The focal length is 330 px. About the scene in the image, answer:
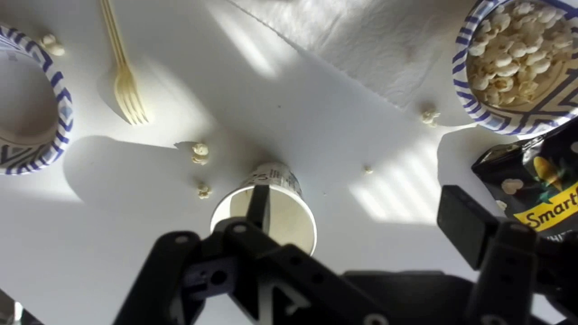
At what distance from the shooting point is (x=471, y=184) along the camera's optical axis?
380mm

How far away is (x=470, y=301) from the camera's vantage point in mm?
76

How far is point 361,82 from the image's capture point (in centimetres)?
34.5

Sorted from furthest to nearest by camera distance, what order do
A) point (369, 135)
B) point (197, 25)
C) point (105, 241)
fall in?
1. point (105, 241)
2. point (369, 135)
3. point (197, 25)

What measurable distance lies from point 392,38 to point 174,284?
0.319 meters

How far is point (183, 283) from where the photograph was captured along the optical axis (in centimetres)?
9.5

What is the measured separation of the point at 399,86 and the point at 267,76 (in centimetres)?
13.9

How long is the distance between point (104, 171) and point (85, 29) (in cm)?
15.2

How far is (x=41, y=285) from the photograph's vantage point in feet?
1.416

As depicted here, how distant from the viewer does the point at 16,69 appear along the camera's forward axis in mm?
343

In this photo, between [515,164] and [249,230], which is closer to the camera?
[249,230]

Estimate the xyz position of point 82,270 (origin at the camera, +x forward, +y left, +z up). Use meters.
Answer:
(0.424, 0.267, -0.137)

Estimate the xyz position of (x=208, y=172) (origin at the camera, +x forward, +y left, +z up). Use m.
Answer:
(0.380, 0.096, -0.010)

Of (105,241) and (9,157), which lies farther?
(105,241)

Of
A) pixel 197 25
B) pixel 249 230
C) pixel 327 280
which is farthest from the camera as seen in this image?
pixel 197 25

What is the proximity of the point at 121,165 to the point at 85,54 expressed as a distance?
4.79 inches

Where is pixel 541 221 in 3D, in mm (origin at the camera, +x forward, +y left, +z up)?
(345, -259, -61)

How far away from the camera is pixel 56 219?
0.402 m

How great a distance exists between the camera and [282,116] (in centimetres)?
35.9

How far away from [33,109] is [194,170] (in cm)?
18.0

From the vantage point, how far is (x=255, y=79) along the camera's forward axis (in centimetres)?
34.7

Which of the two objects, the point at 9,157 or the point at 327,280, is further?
the point at 9,157

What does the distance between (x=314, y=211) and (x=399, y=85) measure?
169 millimetres
